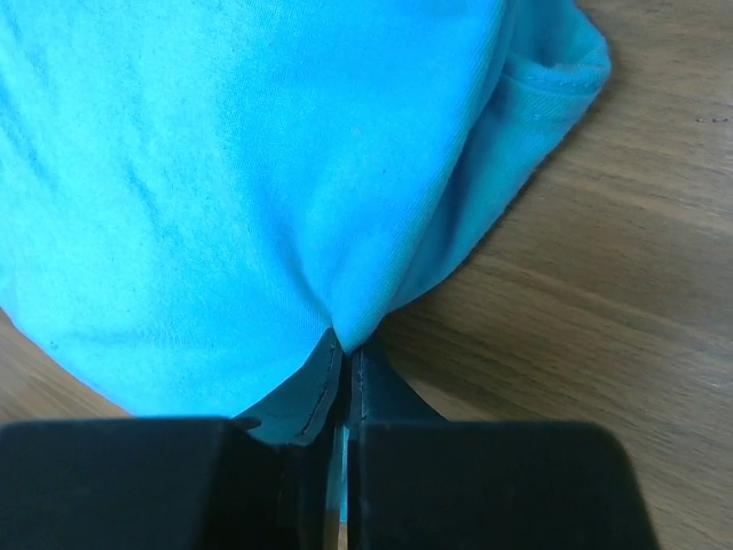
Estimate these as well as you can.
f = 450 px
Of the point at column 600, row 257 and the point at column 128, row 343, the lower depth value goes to the point at column 600, row 257.
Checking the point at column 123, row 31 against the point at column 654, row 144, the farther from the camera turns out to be the point at column 123, row 31.
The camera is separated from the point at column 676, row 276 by 10.3 centimeters.
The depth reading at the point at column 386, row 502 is 3.0 centimeters.
